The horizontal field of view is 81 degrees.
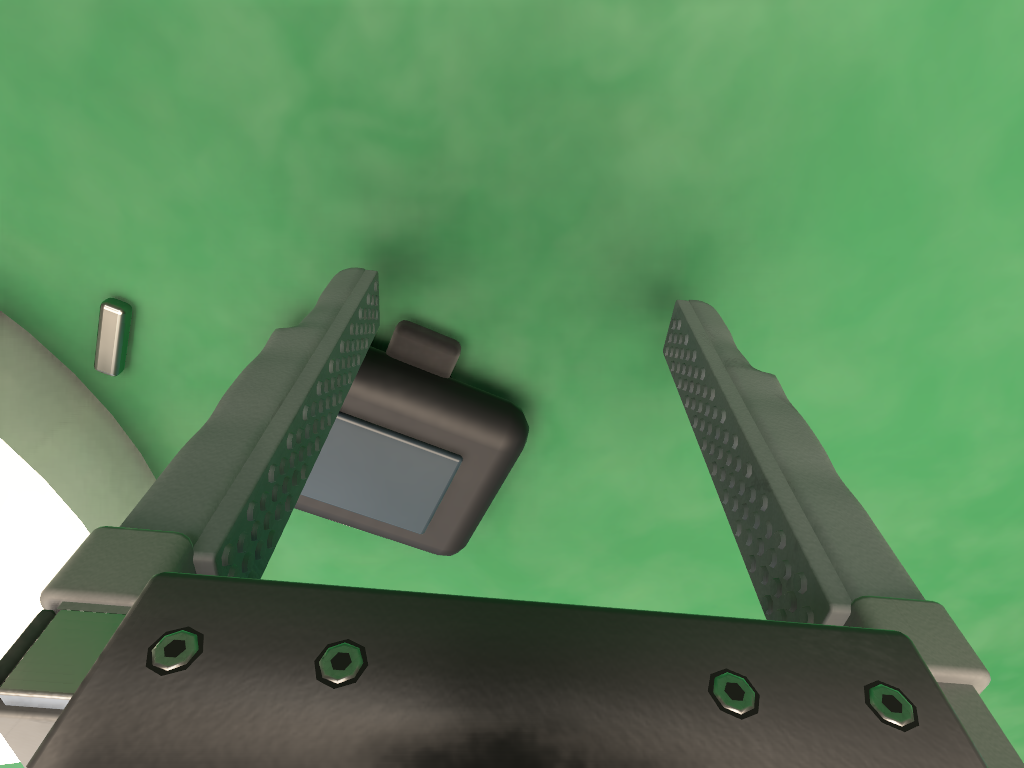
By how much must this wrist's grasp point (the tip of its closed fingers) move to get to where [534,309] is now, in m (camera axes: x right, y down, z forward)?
(0.003, -0.003, 0.021)

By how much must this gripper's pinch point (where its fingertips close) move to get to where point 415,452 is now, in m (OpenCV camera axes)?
(-0.034, 0.042, 0.021)

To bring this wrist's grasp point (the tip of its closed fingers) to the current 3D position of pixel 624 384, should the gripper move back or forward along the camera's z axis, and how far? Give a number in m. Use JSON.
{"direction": "forward", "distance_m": 0.035}

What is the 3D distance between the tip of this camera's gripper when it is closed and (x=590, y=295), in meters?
0.028

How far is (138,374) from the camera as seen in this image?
20.5 cm

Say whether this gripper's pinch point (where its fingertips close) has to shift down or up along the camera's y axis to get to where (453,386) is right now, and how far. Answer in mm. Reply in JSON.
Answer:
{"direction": "down", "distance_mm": 21}

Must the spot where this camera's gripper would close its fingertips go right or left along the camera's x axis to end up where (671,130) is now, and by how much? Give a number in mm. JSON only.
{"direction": "right", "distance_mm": 39}

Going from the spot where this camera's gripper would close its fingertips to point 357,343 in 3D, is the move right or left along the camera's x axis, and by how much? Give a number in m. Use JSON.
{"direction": "left", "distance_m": 0.041}

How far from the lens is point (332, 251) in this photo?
0.179 metres

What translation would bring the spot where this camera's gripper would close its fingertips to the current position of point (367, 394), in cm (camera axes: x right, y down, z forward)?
(-4.8, 2.3, 1.4)

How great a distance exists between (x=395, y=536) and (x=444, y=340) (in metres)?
0.075

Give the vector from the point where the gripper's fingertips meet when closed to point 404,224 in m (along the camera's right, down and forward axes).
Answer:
(-0.035, -0.027, 0.007)

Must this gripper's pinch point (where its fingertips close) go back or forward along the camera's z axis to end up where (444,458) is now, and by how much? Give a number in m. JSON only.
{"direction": "forward", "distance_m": 0.022}

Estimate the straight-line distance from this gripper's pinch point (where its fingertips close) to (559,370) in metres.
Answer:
0.038

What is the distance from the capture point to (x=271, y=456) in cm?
9.4

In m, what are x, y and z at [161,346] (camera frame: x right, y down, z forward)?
(-0.117, -0.012, 0.199)

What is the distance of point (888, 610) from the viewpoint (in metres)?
0.077

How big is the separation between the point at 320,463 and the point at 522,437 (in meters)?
0.065

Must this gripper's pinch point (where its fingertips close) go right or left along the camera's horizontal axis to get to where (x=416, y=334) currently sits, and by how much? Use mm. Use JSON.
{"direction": "left", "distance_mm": 33}

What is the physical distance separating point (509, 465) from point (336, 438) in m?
0.056
